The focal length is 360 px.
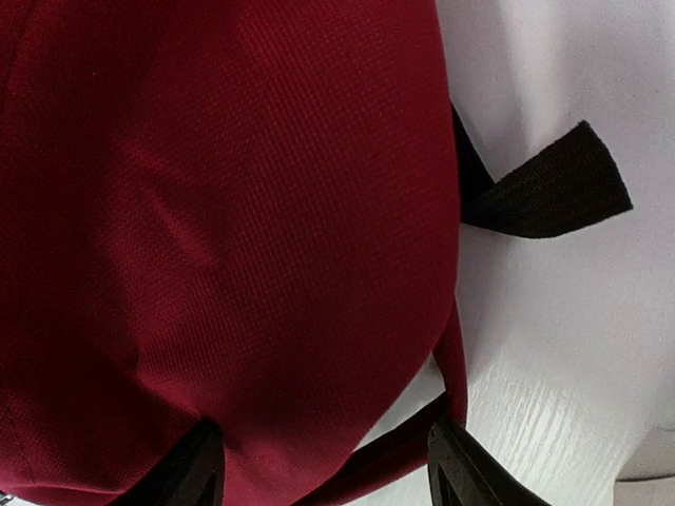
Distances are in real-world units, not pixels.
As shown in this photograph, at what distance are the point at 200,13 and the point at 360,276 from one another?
73 mm

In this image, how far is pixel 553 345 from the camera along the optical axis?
0.361ft

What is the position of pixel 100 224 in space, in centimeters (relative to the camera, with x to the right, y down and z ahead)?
(-5.8, -0.8, 7.9)

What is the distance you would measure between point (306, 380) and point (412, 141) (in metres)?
0.063

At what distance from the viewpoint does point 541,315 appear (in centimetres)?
11.3

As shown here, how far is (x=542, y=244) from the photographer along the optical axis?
111mm

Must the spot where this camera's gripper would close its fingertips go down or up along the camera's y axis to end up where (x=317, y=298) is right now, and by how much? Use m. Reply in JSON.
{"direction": "up", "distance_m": 0.041}

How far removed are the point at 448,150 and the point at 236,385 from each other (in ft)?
0.258

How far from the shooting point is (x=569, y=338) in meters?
0.106

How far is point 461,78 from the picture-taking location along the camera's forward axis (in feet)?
0.368

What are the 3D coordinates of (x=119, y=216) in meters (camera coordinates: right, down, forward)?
(-0.052, -0.009, 0.079)

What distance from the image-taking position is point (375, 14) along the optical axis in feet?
0.230

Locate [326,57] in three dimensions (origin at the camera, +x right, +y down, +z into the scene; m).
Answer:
(-0.001, -0.042, 0.071)

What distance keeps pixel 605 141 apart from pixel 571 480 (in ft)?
0.416

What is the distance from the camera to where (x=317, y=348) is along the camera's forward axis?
8.6 cm

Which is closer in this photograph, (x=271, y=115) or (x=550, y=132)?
(x=271, y=115)

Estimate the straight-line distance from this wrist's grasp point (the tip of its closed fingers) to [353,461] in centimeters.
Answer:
2.4

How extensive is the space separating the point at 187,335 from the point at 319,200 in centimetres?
4.6

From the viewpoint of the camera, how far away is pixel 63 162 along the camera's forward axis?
73 millimetres

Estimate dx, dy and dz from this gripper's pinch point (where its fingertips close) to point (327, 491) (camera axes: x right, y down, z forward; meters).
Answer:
(-0.003, 0.030, 0.012)

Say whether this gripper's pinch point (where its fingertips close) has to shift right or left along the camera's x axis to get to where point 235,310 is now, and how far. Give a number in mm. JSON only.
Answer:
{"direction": "left", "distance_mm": 24}

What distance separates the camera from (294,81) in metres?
0.072

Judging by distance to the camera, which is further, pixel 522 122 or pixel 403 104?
pixel 522 122

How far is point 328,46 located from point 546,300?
0.348 feet

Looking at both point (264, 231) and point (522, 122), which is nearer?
point (264, 231)
